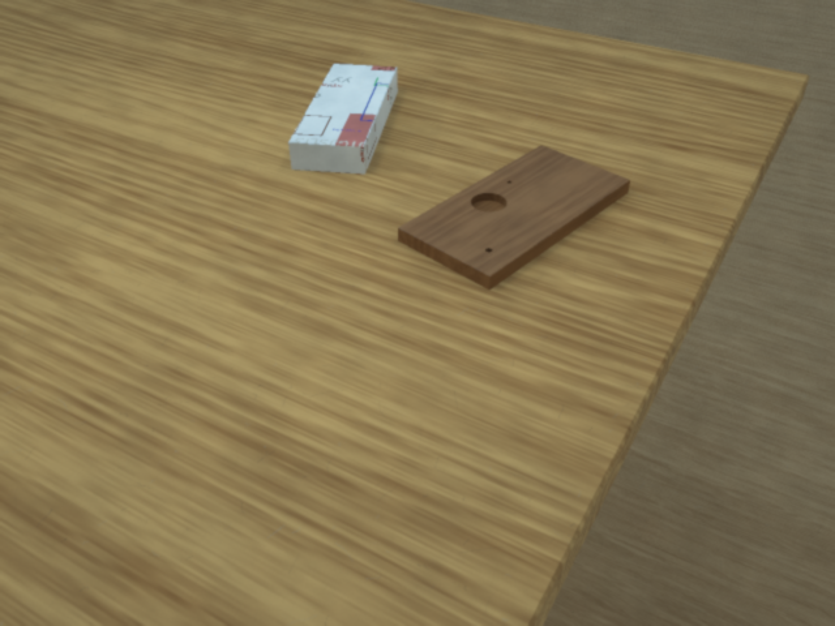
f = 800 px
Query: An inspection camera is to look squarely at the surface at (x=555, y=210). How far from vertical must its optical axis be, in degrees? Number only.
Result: 0
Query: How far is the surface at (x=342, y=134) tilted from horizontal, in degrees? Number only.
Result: 0
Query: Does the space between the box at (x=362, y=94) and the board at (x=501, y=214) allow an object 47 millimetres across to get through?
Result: yes
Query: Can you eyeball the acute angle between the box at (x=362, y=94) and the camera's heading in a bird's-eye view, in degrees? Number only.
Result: 9
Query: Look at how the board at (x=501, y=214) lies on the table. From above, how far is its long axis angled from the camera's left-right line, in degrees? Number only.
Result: 46
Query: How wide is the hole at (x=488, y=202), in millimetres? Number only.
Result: 29
